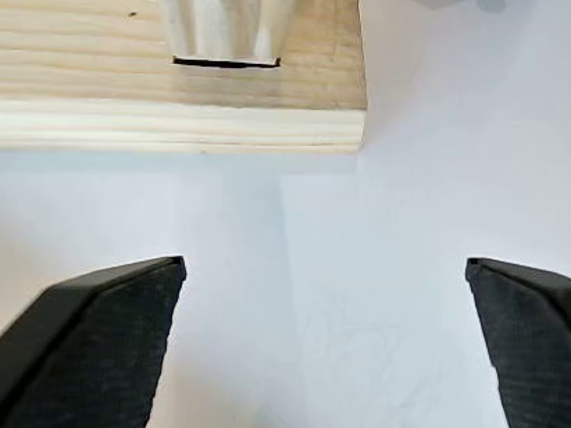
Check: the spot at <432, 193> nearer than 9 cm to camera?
No
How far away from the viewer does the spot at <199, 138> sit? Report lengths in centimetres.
Maybe 16.7 cm.
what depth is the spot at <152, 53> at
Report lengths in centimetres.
Depth: 16.1 cm.
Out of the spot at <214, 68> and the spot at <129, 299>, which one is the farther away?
The spot at <214, 68> is deeper.
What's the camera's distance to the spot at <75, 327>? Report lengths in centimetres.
That's 6.4 cm.
